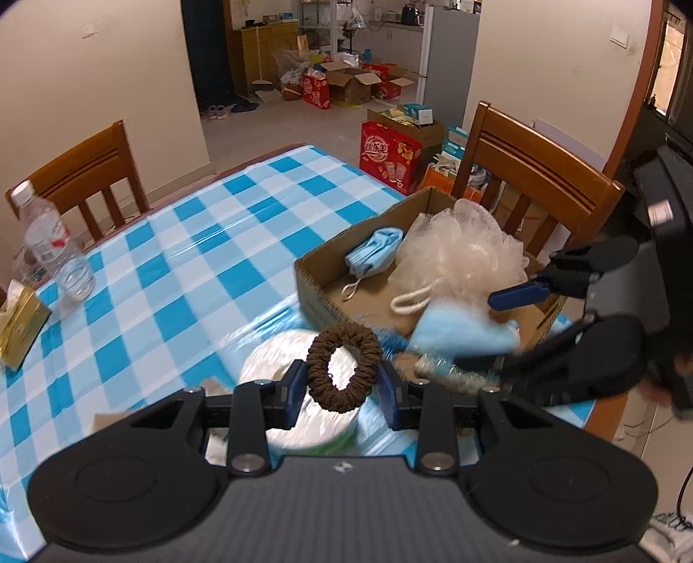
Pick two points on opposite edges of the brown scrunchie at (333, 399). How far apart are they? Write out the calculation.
True size: about 4.7 cm
Opposite edges: (331, 411), (352, 322)
Size in pixels = sqrt((352 - 331)^2 + (411 - 322)^2) = 91 px
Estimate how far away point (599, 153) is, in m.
1.09
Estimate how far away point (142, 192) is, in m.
0.74
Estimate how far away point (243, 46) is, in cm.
261.3
